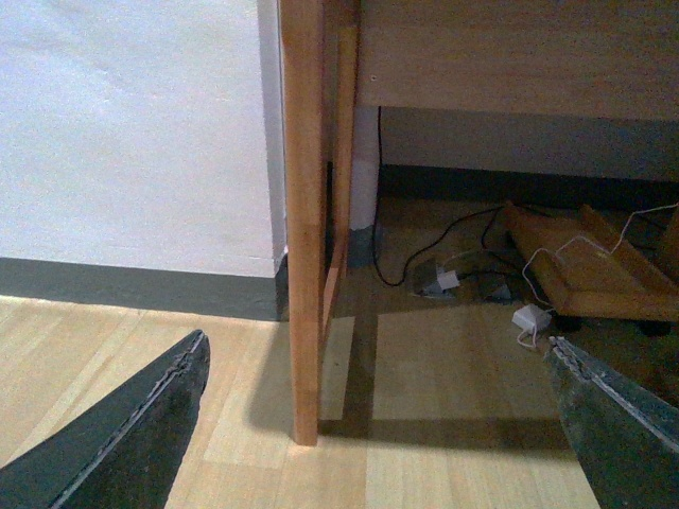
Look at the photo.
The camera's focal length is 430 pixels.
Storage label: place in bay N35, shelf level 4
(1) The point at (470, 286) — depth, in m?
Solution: 1.038 m.
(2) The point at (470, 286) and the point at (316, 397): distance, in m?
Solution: 0.614 m.
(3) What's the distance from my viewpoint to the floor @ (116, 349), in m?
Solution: 0.824 m.
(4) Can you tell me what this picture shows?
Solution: It shows the underside of a wooden desk or table on a pale wood-look floor, with cables, plugs and a wooden tray-like object in the shadows behind its leg, and two dark gripper fingers in the foreground.
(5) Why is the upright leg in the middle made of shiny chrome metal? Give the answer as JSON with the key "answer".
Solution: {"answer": "The leg isn't chrome metal; it looks like brown wood."}
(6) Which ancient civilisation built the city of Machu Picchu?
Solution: The Inca
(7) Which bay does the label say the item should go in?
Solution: Bay N35
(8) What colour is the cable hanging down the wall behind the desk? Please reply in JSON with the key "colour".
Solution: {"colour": "black"}
